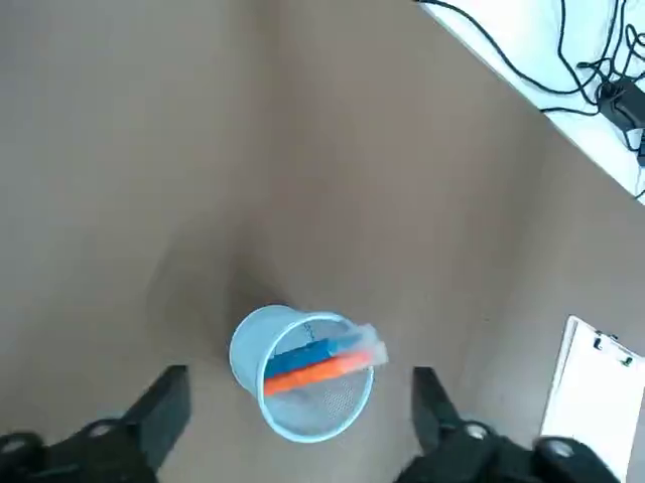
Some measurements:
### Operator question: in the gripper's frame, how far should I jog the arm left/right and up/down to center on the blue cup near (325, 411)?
0.6 centimetres to the right / 9.9 centimetres down

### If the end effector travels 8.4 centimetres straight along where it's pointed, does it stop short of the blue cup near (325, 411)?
yes

